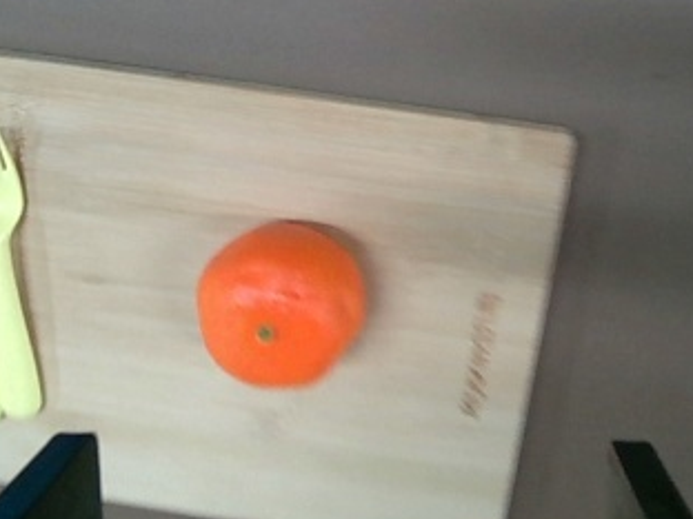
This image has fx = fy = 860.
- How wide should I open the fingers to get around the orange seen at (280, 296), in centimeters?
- That'd be about 7.4 centimeters.
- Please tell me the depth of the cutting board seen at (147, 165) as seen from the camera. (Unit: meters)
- Looks like 0.412 meters.
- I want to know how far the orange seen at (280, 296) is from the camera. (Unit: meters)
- The depth is 0.368 meters.
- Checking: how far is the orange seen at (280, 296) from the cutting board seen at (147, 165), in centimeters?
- ~10.0 centimeters
